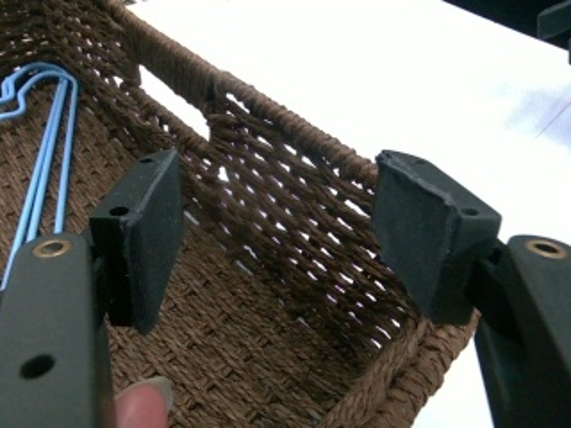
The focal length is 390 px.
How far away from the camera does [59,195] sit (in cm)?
25.5

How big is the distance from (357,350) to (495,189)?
0.690 ft

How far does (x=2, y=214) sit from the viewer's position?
0.786ft

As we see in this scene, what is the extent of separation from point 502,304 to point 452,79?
0.437 m

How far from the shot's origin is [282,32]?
0.467 meters

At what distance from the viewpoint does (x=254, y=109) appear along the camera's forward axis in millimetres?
183

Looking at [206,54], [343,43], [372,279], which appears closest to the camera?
[372,279]

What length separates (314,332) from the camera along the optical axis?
0.227 meters

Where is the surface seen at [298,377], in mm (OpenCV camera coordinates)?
(7, 88, 209)

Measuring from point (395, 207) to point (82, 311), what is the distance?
0.077m

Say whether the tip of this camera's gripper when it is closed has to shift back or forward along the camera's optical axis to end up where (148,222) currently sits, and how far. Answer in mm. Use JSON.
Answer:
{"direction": "back", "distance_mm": 25}

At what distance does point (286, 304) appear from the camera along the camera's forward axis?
0.769ft

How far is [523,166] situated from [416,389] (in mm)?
332

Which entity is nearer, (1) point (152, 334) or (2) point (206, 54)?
(1) point (152, 334)

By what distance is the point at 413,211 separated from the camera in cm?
9.5

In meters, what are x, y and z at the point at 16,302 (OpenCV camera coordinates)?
(-0.043, 0.014, 0.058)

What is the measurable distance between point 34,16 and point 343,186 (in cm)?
31.2

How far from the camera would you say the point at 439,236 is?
8.5cm

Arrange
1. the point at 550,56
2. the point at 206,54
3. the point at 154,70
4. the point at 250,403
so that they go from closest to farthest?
the point at 250,403
the point at 154,70
the point at 206,54
the point at 550,56

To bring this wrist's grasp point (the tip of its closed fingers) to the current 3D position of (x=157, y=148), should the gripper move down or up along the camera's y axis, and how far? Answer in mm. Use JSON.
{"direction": "up", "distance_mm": 41}

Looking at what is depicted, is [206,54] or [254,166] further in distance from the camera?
[206,54]

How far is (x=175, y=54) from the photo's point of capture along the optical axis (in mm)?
202

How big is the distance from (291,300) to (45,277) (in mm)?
179

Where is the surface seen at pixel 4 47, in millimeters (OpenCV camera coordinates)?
(-234, -139, 300)

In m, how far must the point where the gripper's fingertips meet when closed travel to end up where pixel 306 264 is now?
0.103

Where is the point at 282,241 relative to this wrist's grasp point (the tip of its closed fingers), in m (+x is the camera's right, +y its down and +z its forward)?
(0.003, 0.019, 0.101)

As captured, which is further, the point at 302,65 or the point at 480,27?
the point at 480,27
